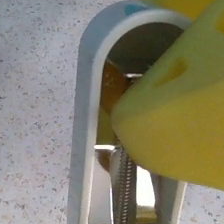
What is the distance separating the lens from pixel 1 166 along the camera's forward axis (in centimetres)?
27.3

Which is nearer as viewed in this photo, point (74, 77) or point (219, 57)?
point (219, 57)

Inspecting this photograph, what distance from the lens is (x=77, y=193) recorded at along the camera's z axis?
0.257ft

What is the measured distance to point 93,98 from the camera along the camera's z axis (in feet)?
0.23

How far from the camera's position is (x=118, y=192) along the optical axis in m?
0.08

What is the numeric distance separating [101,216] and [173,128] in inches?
1.21

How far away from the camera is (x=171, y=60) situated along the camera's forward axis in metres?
0.06

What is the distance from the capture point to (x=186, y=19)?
0.228 ft

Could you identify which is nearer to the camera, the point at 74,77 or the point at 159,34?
the point at 159,34

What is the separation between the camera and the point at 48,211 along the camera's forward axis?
269mm

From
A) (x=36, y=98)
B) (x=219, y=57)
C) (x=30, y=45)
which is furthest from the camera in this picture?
(x=30, y=45)

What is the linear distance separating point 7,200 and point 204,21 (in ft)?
0.76

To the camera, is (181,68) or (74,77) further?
(74,77)

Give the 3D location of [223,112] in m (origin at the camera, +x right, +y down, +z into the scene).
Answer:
(0.015, 0.000, 0.055)

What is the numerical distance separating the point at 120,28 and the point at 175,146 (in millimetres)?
21

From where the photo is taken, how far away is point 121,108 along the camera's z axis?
0.220ft

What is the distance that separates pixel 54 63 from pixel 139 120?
0.909 feet

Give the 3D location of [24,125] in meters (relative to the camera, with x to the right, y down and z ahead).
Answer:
(-0.067, 0.010, 0.294)

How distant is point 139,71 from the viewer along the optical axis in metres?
0.07

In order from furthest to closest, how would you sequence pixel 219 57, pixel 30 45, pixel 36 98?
pixel 30 45, pixel 36 98, pixel 219 57

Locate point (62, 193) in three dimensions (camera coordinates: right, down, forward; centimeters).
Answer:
(-3.6, 5.9, 28.0)

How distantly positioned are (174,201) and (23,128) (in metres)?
0.23

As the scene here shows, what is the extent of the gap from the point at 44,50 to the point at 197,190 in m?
0.17
